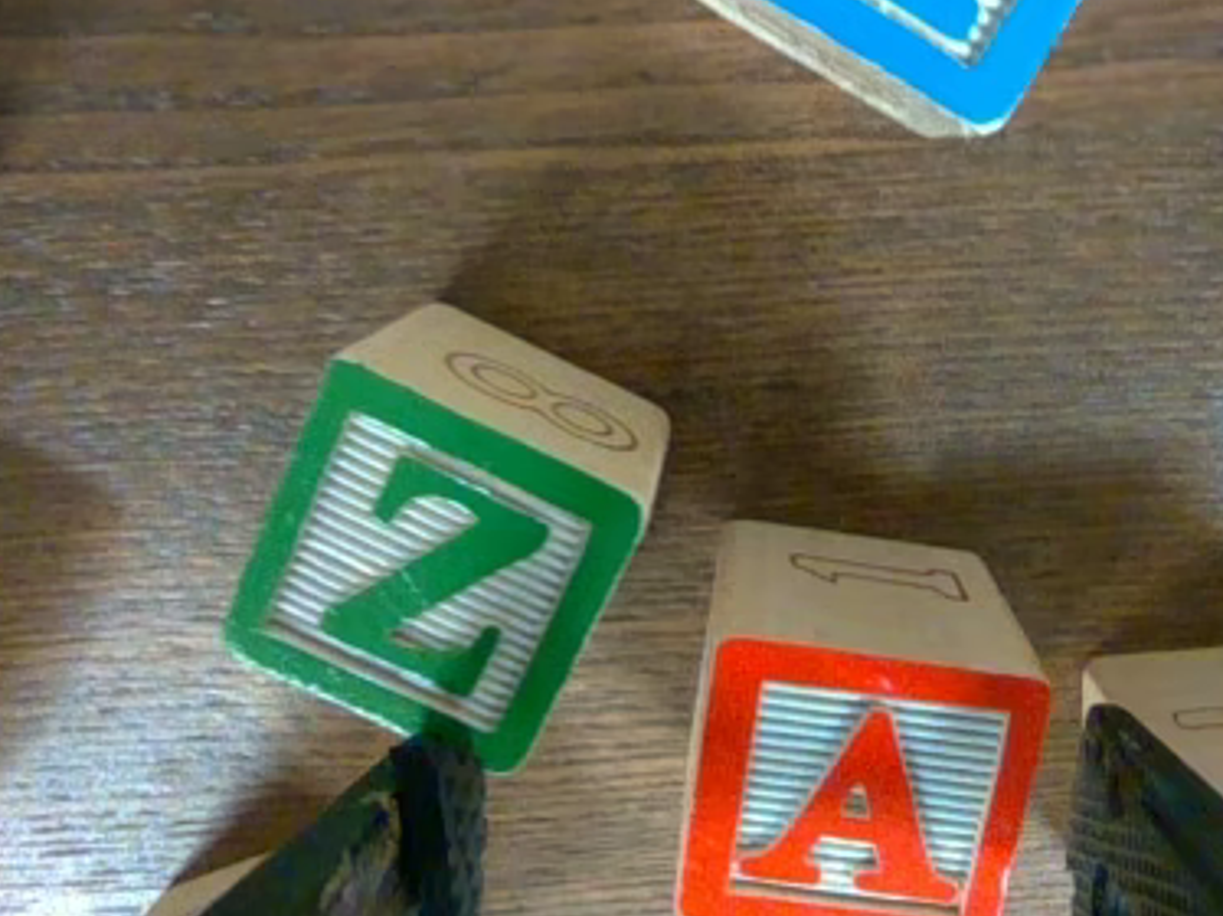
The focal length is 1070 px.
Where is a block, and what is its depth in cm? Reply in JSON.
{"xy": [871, 718], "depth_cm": 9.5}
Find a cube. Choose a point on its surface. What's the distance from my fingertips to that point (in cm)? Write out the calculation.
Where the fingertips would meet: at (728, 791), depth: about 9.5 cm
Cube: at (462, 505), depth: about 9.1 cm
Ahead = object depth - fingertip depth = 9.1 - 9.5 = -0.4 cm
Right of the fingertips: about -2.3 cm
Down from the fingertips: about -2.6 cm
Distance = sqrt(ahead^2 + right^2 + down^2) = sqrt((-0.4)^2 + (-2.3)^2 + (-2.6)^2) = 3.5 cm
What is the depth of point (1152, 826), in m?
0.073
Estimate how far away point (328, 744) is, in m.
0.131
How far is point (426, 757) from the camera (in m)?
0.086
